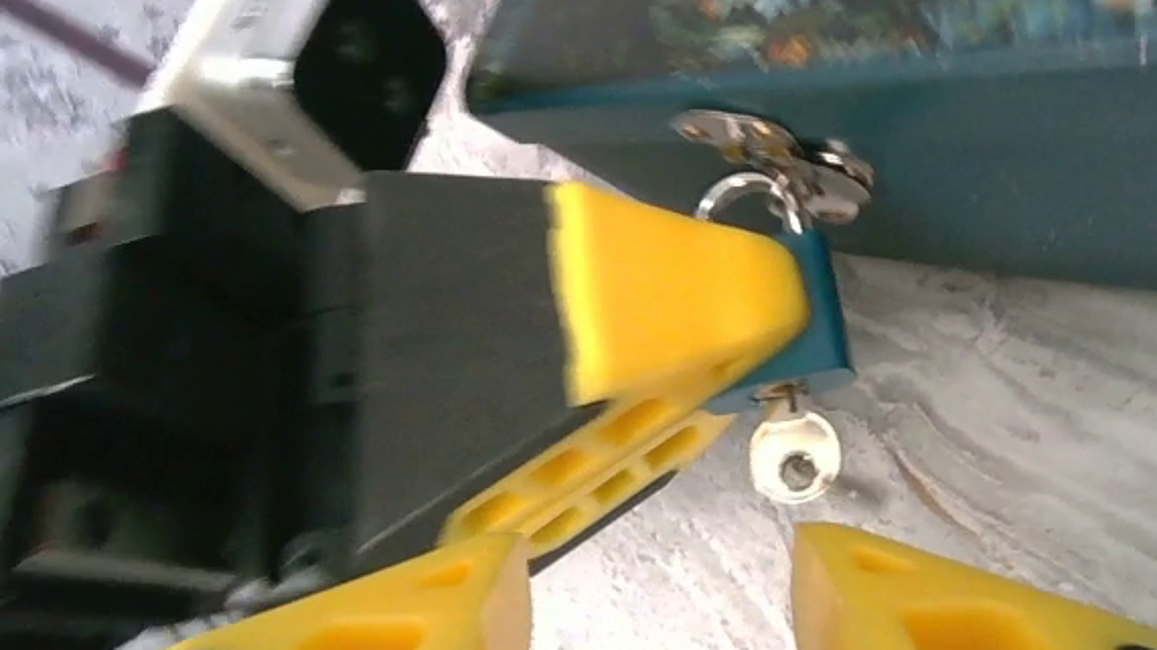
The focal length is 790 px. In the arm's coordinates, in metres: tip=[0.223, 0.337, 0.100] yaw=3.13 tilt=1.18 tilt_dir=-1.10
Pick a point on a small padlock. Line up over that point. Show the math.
Small padlock: pixel (821, 325)
Going straight down, the gripper lands at: (1008, 612)
Offset right in the picture ≈ 0.011 m, ignoring height (the point only appears left of the landing spot because of the viewpoint)
Offset up in the picture ≈ 0.036 m
Picture right, in the arm's axes = (cos(yaw), sin(yaw)) = (cos(3.13), sin(3.13)) = (-1.000, 0.012)
Picture up, in the arm's axes = (-sin(yaw), cos(yaw)) = (-0.012, -1.000)
Move = offset right · picture right + offset up · picture up = 0.011 · (-1.000, 0.012) + 0.036 · (-0.012, -1.000) = (-0.011, -0.036) m
Goal = tip + move = (0.223, 0.337) + (-0.011, -0.036) = (0.212, 0.301) m
Length of the move = √((-0.011)² + (-0.036)²) = 0.038 m
Lined up before the move (within 0.02 m)? 0.038 ≥ 0.02, so no
